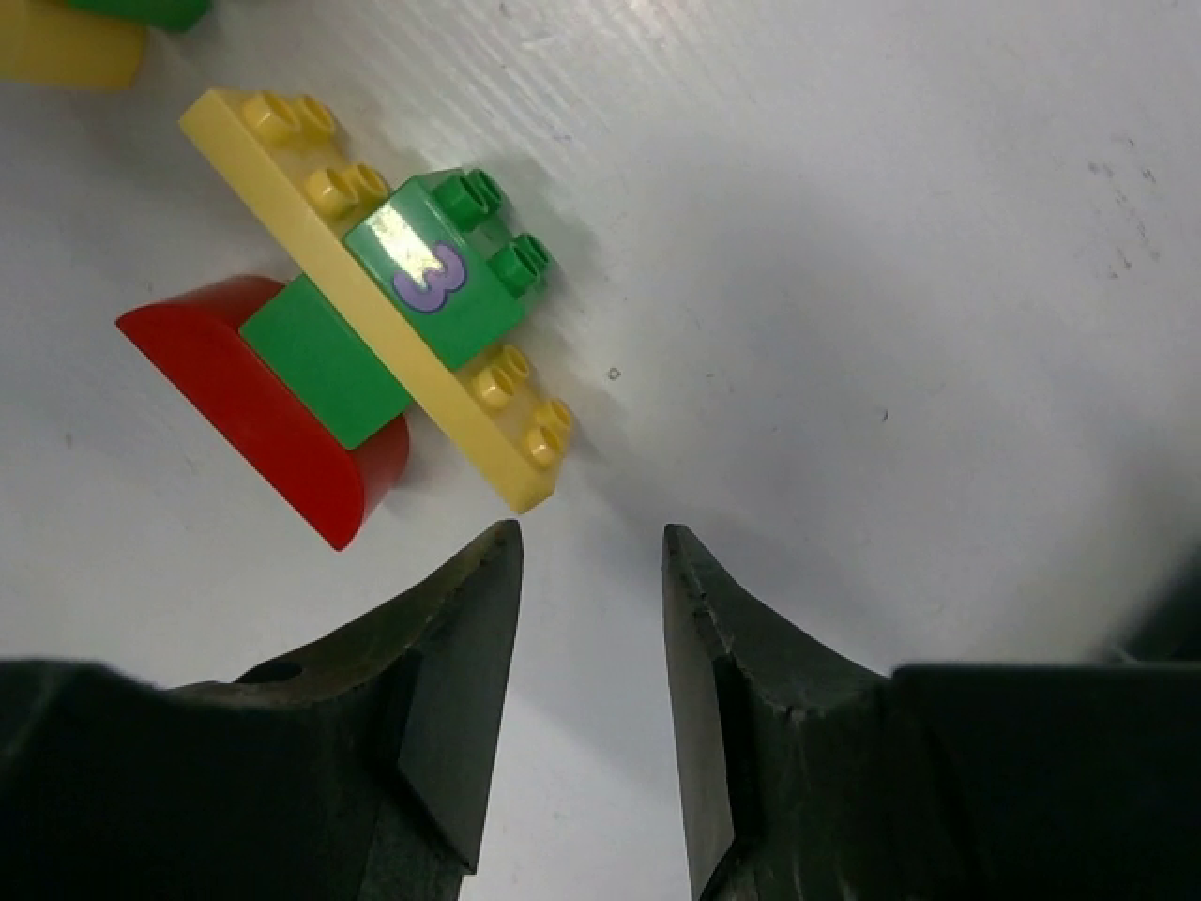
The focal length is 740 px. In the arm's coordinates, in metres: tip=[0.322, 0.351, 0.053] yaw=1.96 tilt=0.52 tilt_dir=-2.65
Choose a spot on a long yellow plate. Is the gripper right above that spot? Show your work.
Long yellow plate: at (516, 428)
Spot straight below the gripper: (604, 470)
Error right in the image ≈ -0.016 m
Error up in the image ≈ 0.019 m
Image right, in the arm's axes = (cos(yaw), sin(yaw)) = (cos(1.96), sin(1.96)) = (-0.379, 0.925)
Image up, in the arm's axes = (-sin(yaw), cos(yaw)) = (-0.925, -0.379)
Move = error right · image right + error up · image up = -0.016 · (-0.379, 0.925) + 0.019 · (-0.925, -0.379) = (-0.012, -0.022) m
Goal = tip + move = (0.322, 0.351) + (-0.012, -0.022) = (0.310, 0.329) m
Distance to move = √((-0.012)² + (-0.022)²) = 0.025 m
Lined up (within 0.02 m)? 0.025 ≥ 0.02, so no
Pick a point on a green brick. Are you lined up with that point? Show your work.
Green brick: at (451, 244)
Spot straight below the gripper: (604, 470)
Error right in the image ≈ -0.024 m
Error up in the image ≈ 0.057 m
Image right, in the arm's axes = (cos(yaw), sin(yaw)) = (cos(1.96), sin(1.96)) = (-0.379, 0.925)
Image up, in the arm's axes = (-sin(yaw), cos(yaw)) = (-0.925, -0.379)
Move = error right · image right + error up · image up = -0.024 · (-0.379, 0.925) + 0.057 · (-0.925, -0.379) = (-0.044, -0.044) m
Goal = tip + move = (0.322, 0.351) + (-0.044, -0.044) = (0.278, 0.307) m
Distance to move = √((-0.044)² + (-0.044)²) = 0.062 m
Lined up (within 0.02 m)? 0.062 ≥ 0.02, so no
